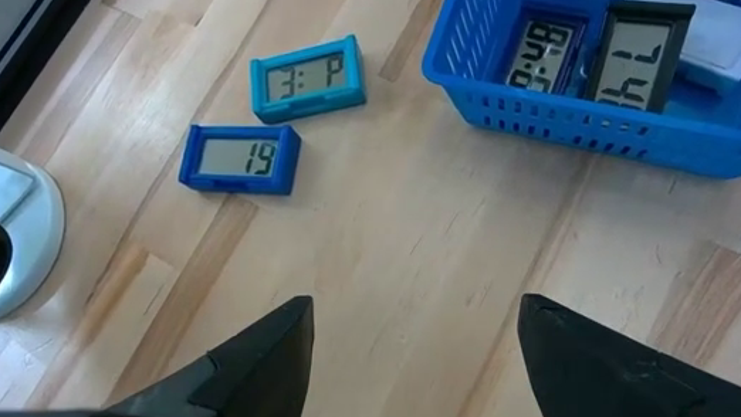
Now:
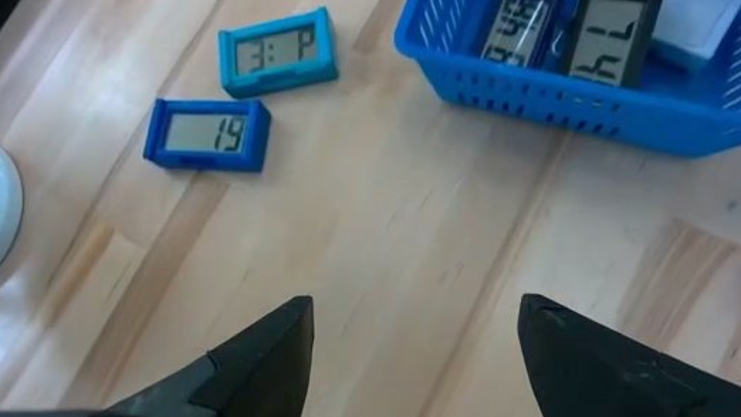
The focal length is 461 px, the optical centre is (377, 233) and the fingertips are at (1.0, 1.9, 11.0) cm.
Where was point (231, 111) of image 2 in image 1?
[262, 136]
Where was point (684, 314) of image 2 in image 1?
[719, 339]
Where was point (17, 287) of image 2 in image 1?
[58, 306]
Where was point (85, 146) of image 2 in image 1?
[124, 170]
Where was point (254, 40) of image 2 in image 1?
[285, 68]
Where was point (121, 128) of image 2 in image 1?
[158, 153]
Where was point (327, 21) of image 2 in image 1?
[355, 49]
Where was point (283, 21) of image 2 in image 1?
[312, 50]
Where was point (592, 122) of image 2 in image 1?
[619, 145]
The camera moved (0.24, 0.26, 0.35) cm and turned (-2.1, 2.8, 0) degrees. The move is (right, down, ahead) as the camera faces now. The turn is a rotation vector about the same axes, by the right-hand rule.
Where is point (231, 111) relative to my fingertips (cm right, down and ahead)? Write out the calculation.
Same point in image 1: (262, 136)
Lens distortion: small
With the camera's turn undone = (262, 136) rotated by (2.1, -2.8, 0) degrees = (237, 117)
Disparity in x = 237 - 231 = 6 px, too small to triangulate
Estimated depth ≈ 24.1 cm
Right of the camera = (x - centre x) * depth / focal length = (231 - 377) * 24.1 / 461 = -7.6 cm
Down from the camera = (y - centre y) * depth / focal length = (111 - 233) * 24.1 / 461 = -6.4 cm
From the fingertips = (right, down, depth) - fingertips = (-7.6, -6.4, 24.1) - (1.0, 1.9, 11.0) = (-8.6, -8.3, 13.1) cm
Between the fingers? no
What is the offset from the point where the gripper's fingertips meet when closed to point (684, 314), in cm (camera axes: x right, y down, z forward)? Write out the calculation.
Same point in image 1: (719, 339)
Lens distortion: small
With the camera's turn undone = (719, 339) rotated by (2.1, -2.8, 0) degrees = (683, 318)
Disparity in y = 318 - 314 = 4 px, too small to triangulate
Estimated depth ≈ 19.6 cm
Right of the camera ≈ 13.2 cm
Down from the camera ≈ 3.5 cm
From the fingertips = (right, down, depth) - fingertips = (13.2, 3.5, 19.6) - (1.0, 1.9, 11.0) = (12.2, 1.6, 8.6) cm
Between the fingers? no
